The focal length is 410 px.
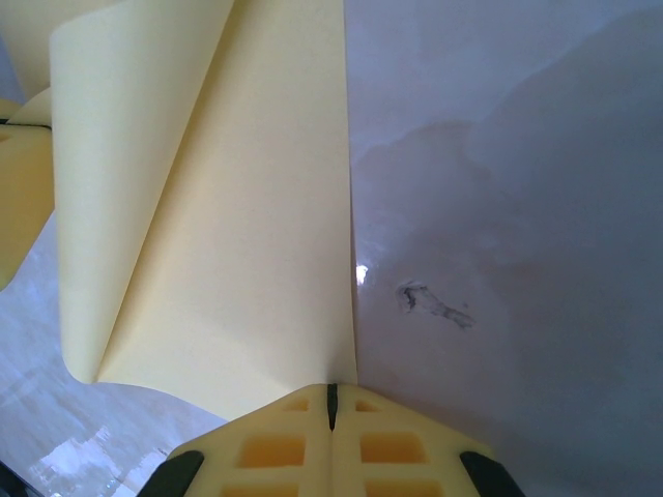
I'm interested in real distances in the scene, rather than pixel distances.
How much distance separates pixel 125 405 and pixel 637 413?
161mm

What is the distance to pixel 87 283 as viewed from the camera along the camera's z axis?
10.0cm

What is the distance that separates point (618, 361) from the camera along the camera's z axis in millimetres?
60

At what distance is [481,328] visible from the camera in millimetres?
69

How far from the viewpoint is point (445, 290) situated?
7.0cm

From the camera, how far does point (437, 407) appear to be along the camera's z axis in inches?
3.17

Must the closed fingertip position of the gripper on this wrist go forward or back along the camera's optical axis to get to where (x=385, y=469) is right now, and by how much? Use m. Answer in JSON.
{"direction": "back", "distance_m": 0.034}

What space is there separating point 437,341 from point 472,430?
0.065ft

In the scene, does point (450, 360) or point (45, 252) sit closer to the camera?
point (450, 360)

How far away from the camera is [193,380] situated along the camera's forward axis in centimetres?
12.2

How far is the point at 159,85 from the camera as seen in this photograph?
7.0cm

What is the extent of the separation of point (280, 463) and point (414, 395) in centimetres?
2.9

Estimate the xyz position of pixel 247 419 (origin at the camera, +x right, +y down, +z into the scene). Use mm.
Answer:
(-15, 31, 74)

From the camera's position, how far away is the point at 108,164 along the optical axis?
0.257 ft

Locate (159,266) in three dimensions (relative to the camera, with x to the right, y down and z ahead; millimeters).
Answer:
(-46, 4, 107)

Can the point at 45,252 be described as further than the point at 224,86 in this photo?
Yes

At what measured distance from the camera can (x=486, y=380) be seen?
73 millimetres

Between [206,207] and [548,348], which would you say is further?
[206,207]

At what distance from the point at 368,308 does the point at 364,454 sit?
26mm

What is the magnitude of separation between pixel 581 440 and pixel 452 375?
23 mm

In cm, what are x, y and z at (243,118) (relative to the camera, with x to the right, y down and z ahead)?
(-1.7, -2.6, 7.7)

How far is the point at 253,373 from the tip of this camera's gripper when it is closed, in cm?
2.5

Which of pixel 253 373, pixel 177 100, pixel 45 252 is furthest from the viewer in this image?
pixel 45 252

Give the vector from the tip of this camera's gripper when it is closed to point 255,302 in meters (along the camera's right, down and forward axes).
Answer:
(-0.019, -0.024, 0.002)

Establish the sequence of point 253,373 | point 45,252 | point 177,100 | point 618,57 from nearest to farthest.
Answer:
1. point 618,57
2. point 177,100
3. point 253,373
4. point 45,252

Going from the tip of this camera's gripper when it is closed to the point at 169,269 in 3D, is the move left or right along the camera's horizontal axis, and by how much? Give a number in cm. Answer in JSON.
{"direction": "left", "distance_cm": 4.3}

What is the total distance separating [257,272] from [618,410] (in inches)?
2.79
